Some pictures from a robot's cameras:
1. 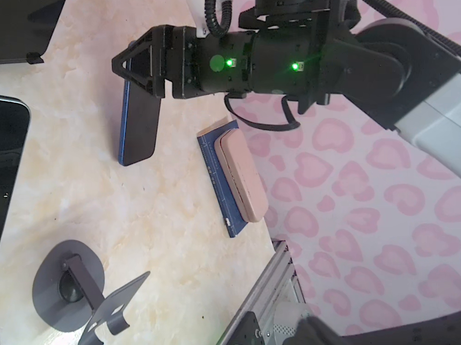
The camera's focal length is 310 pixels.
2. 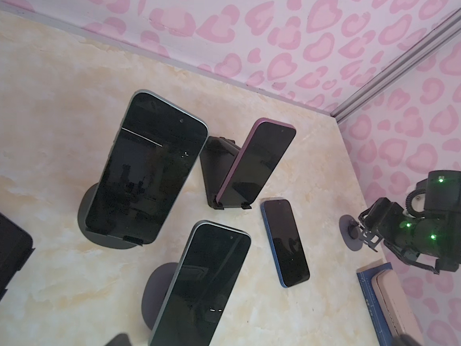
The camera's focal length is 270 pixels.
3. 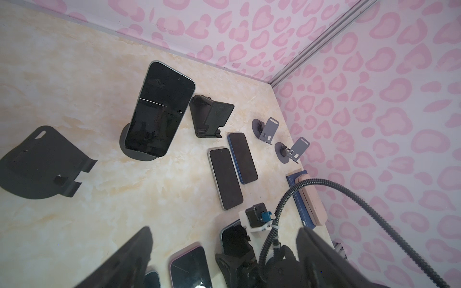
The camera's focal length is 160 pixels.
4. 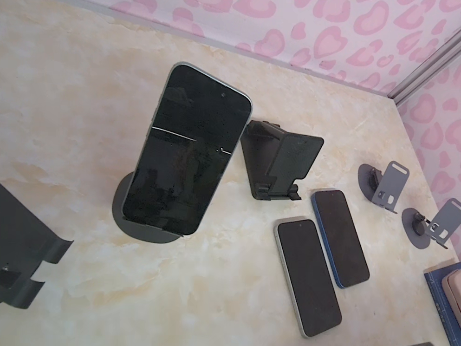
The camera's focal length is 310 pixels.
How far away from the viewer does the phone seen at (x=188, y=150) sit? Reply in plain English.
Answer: The phone seen at (x=188, y=150) sits 0.294 m from the camera.
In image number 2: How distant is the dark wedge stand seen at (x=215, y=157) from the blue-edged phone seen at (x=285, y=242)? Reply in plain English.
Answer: Straight-line distance, the blue-edged phone seen at (x=285, y=242) to the dark wedge stand seen at (x=215, y=157): 0.186 m.
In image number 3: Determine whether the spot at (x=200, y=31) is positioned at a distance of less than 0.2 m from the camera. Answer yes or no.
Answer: No
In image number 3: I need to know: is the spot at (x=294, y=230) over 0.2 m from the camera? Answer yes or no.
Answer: Yes
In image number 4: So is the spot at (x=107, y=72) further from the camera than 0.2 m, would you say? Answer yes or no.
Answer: Yes
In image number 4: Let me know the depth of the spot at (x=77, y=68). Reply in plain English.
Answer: Measured from the camera, the spot at (x=77, y=68) is 0.428 m away.
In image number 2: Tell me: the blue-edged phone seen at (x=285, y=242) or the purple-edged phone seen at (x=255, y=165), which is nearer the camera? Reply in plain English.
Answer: Of the two, the blue-edged phone seen at (x=285, y=242) and the purple-edged phone seen at (x=255, y=165), the one nearest the camera is the purple-edged phone.
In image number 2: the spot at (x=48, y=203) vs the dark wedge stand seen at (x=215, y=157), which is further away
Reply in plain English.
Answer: Of the spot at (x=48, y=203) and the dark wedge stand seen at (x=215, y=157), the more distant from the viewpoint is the dark wedge stand seen at (x=215, y=157).
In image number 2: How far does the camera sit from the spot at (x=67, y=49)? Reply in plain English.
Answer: Looking through the camera, the spot at (x=67, y=49) is about 0.416 m away.
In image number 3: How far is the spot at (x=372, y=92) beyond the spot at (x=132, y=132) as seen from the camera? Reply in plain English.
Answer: The distance from the camera to the spot at (x=372, y=92) exceeds that to the spot at (x=132, y=132) by 0.297 m.
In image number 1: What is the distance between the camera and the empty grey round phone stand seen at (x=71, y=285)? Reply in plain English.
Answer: The empty grey round phone stand seen at (x=71, y=285) appears at a camera distance of 0.297 m.
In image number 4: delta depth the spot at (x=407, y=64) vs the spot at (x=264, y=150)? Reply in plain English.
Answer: The distance from the camera to the spot at (x=407, y=64) exceeds that to the spot at (x=264, y=150) by 0.222 m.
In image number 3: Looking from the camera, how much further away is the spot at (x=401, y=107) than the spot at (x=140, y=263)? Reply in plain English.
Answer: The depth gap between the spot at (x=140, y=263) and the farther spot at (x=401, y=107) is 0.432 m.
